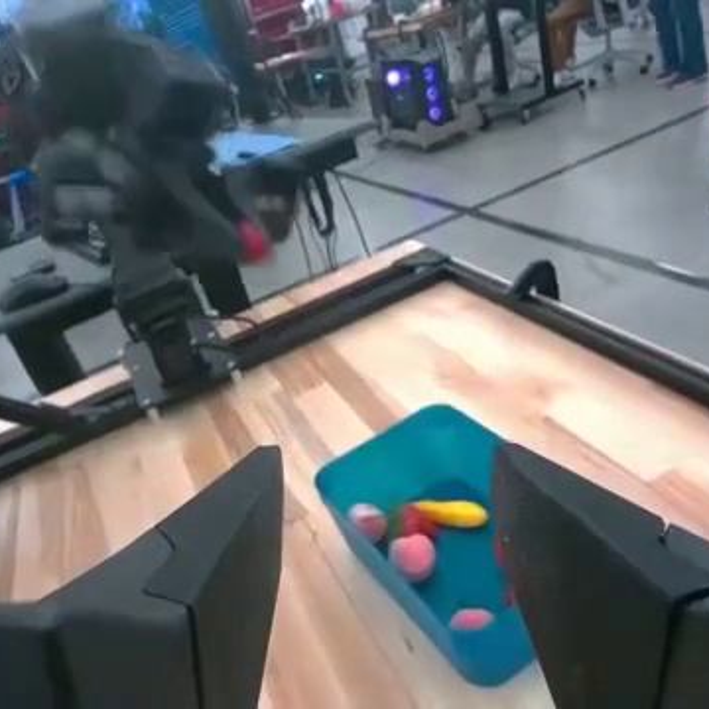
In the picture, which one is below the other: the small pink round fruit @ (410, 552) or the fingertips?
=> The small pink round fruit @ (410, 552)
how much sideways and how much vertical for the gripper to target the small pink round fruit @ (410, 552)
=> Right 4.7 cm / down 22.4 cm
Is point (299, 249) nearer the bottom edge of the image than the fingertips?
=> No
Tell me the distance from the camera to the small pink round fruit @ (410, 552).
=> 44.0 cm
